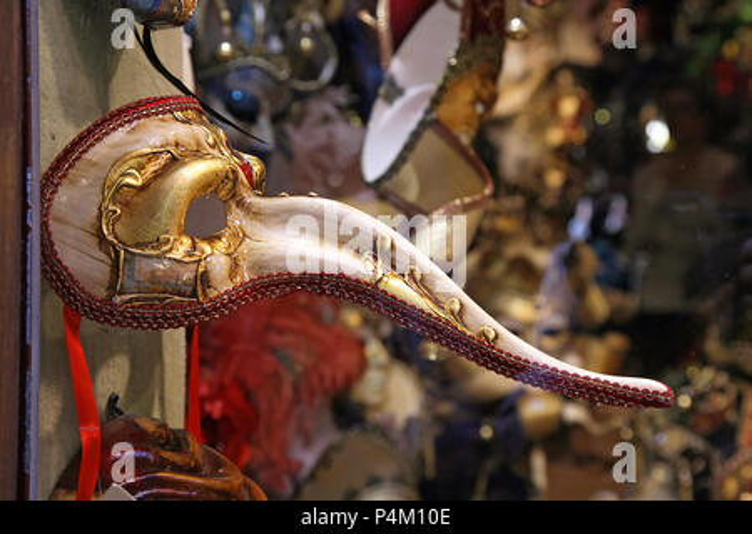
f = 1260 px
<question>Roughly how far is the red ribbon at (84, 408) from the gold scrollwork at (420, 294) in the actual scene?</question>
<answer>~16.8 cm</answer>
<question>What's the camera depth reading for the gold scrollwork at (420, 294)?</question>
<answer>~57.6 cm</answer>
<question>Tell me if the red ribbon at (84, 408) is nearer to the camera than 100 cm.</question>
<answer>yes</answer>
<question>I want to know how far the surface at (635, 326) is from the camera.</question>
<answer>~85.3 cm</answer>
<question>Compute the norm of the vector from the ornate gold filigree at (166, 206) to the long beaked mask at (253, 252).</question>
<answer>~4.6 cm</answer>
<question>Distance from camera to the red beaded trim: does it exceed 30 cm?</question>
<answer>yes</answer>
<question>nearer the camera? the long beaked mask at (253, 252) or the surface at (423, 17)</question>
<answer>the long beaked mask at (253, 252)</answer>
